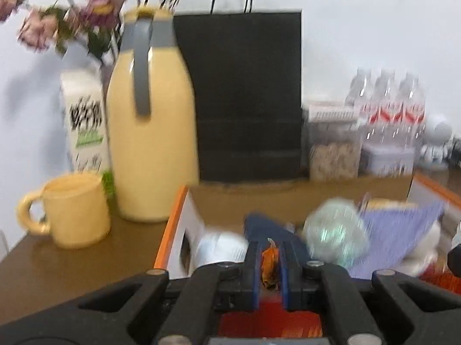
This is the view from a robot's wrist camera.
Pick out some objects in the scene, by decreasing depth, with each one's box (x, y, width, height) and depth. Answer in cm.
- plastic water bottle: [367, 70, 29, 73]; 70.1 cm
- plastic water bottle: [399, 73, 26, 75]; 69.9 cm
- plastic water bottle: [345, 68, 31, 71]; 69.8 cm
- black paper bag: [174, 11, 128, 171]; 56.6 cm
- white milk carton: [61, 68, 52, 127]; 48.0 cm
- dried pink flower: [78, 4, 41, 25]; 41.9 cm
- yellow thermos jug: [107, 6, 92, 216]; 41.0 cm
- dried pink flower: [18, 9, 40, 42]; 37.4 cm
- yellow mug: [16, 172, 95, 76]; 36.4 cm
- purple cloth: [348, 203, 96, 76]; 25.8 cm

